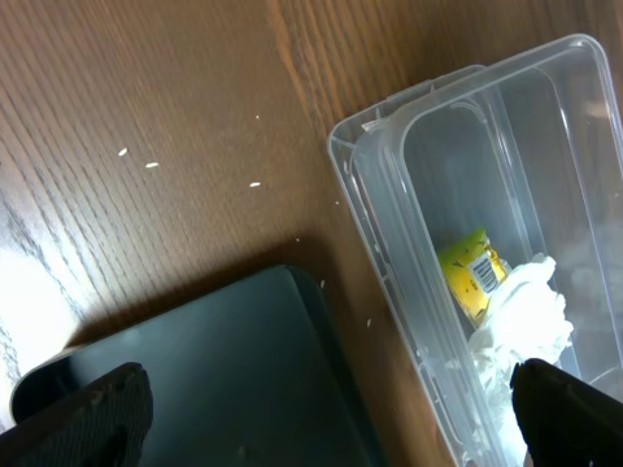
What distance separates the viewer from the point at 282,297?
30.7 cm

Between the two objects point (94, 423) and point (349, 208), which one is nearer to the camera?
point (94, 423)

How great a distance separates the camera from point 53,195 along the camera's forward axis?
26.6 centimetres

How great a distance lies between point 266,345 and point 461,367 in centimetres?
13.7

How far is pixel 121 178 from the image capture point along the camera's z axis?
273 millimetres

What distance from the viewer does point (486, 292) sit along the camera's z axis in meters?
0.31

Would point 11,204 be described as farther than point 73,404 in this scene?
Yes

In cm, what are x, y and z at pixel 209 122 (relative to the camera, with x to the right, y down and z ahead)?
(-6.7, -7.3, 28.0)

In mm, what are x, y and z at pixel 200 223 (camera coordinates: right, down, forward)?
(-75, -6, 288)

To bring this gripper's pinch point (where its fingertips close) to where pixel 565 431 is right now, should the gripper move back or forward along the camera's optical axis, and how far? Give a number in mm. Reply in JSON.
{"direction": "back", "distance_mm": 20}

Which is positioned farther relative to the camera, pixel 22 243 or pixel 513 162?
pixel 513 162

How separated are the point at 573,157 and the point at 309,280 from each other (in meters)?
0.22

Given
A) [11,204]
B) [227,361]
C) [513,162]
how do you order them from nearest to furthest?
[11,204] < [227,361] < [513,162]

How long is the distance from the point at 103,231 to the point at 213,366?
0.389 feet

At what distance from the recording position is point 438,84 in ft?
1.02

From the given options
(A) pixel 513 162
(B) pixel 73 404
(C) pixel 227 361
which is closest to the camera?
(B) pixel 73 404

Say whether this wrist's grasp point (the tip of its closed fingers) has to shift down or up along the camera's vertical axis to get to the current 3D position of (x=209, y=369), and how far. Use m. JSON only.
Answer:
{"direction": "down", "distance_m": 0.062}

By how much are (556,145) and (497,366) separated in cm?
17.3

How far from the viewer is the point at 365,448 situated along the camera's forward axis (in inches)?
13.44

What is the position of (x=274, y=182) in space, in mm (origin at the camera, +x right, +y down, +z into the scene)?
(-26, -36, 296)

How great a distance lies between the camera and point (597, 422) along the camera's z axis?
0.07 m

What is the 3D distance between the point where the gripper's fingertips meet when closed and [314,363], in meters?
0.23

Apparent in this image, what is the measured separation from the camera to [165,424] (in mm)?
300

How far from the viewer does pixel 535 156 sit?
0.33 meters

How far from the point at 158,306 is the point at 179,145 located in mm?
109

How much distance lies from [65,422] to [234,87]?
24.7 centimetres

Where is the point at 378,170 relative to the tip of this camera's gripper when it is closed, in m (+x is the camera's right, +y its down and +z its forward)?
(0.033, -0.068, 0.130)
